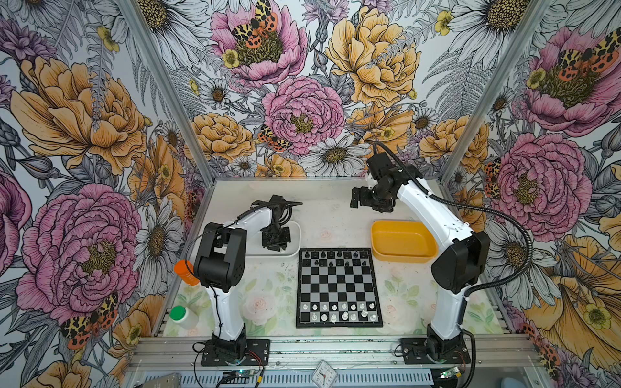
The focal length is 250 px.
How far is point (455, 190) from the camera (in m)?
1.21
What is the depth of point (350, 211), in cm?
112.4
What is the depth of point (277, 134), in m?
1.09
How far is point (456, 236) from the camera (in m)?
0.51
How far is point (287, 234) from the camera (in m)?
0.89
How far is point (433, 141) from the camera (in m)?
1.13
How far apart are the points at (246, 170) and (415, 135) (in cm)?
83.2
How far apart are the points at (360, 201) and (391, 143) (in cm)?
48.8
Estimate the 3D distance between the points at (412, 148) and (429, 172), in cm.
20.8
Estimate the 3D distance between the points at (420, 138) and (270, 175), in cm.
74.9
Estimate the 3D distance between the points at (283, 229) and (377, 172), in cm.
40.7
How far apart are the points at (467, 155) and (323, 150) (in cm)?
65.4
